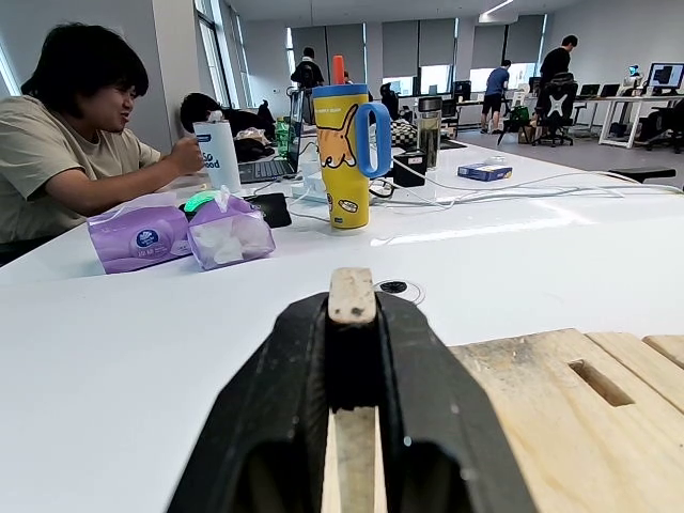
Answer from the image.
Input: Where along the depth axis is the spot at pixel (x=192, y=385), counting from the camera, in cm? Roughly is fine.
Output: Somewhere near 23 cm.
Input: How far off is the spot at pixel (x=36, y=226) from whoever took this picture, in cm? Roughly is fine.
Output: 84 cm.
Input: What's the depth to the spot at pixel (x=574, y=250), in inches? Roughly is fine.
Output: Its depth is about 14 in.
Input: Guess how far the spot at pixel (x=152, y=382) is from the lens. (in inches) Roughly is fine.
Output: I'd say 9 in.
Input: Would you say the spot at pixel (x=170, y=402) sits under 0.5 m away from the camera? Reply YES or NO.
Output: YES
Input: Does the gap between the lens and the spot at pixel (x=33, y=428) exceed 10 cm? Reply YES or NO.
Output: YES
